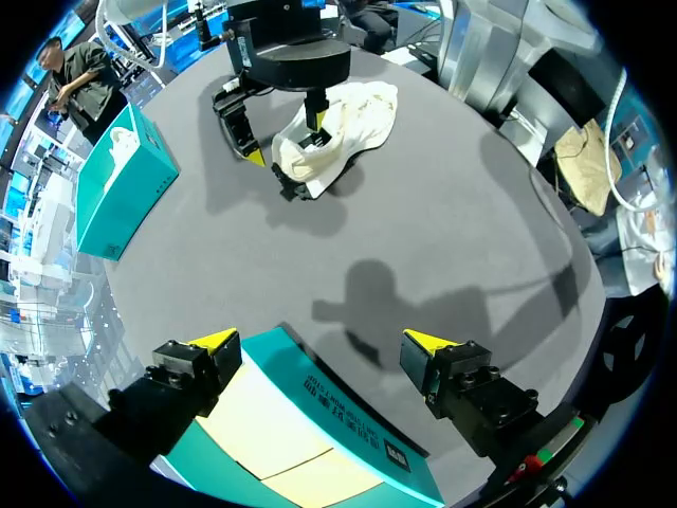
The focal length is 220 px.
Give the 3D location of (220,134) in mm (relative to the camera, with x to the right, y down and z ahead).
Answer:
(-254, -271, 416)

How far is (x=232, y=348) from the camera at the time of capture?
0.306 feet

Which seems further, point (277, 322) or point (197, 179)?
point (197, 179)

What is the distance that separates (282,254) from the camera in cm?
34.6

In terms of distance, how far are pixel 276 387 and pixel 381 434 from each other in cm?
19.6

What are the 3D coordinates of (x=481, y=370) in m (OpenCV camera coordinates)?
(0.057, 0.045, 0.062)

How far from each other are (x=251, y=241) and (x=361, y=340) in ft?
0.769

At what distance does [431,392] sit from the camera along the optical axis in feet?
0.243

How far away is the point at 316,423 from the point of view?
169 mm

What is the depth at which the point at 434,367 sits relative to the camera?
0.243 ft

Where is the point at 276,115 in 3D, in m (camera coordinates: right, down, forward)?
(-0.119, -0.297, 0.408)

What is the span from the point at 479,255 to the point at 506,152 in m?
0.265

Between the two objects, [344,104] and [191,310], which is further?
[191,310]

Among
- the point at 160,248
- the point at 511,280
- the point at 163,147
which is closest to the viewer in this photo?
the point at 511,280

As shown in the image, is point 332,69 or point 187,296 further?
point 187,296

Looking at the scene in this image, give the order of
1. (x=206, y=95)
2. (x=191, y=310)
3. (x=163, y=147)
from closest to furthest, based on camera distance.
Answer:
(x=191, y=310) < (x=163, y=147) < (x=206, y=95)

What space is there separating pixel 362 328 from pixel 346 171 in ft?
0.834

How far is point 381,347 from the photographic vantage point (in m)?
0.305

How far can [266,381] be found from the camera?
178 millimetres

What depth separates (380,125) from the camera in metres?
0.335

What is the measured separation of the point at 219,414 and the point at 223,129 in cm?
59.5

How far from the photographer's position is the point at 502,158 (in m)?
0.342

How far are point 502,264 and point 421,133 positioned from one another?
0.940ft
